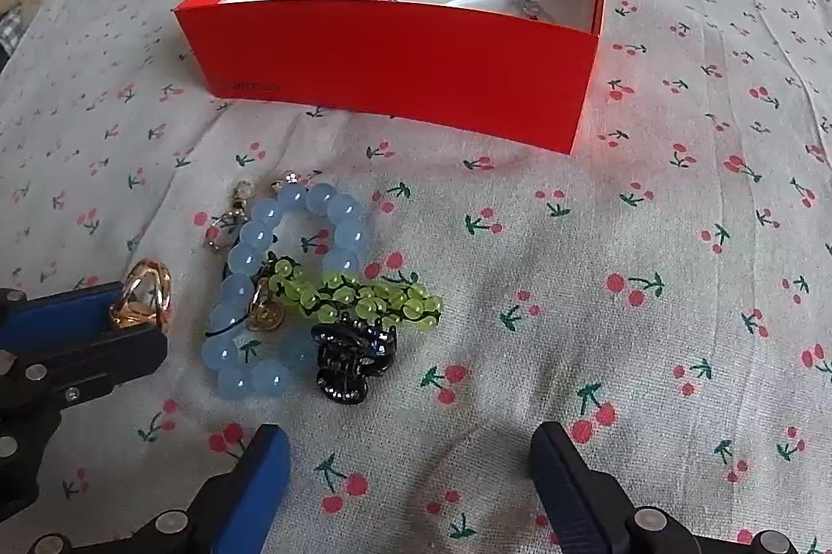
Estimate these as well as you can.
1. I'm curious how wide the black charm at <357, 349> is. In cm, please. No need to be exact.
2 centimetres
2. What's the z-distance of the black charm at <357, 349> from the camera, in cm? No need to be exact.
12 centimetres
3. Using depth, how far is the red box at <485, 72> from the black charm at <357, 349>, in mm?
104 millimetres
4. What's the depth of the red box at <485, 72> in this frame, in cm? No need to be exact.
14 centimetres
